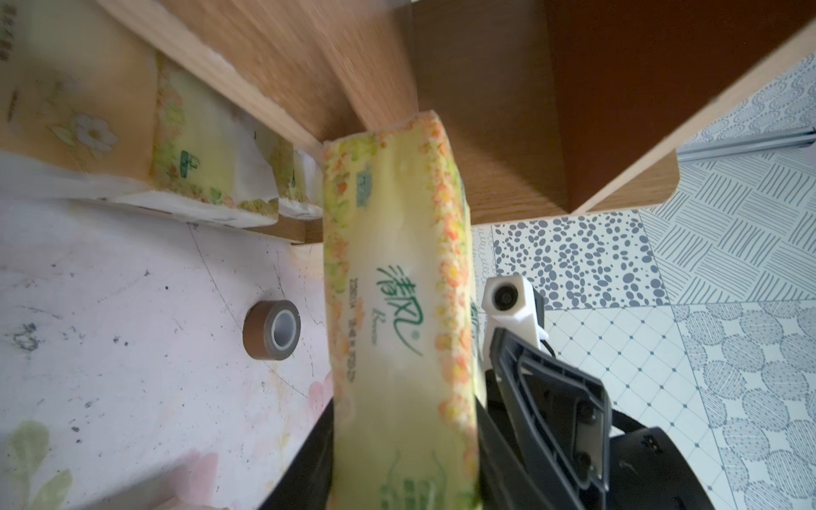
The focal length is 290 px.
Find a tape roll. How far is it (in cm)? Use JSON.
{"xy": [273, 317], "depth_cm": 28.5}
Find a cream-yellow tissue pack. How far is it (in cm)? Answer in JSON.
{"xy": [398, 262], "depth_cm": 7.2}
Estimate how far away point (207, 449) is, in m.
0.236
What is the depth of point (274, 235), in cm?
30.4
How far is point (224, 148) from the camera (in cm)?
18.9
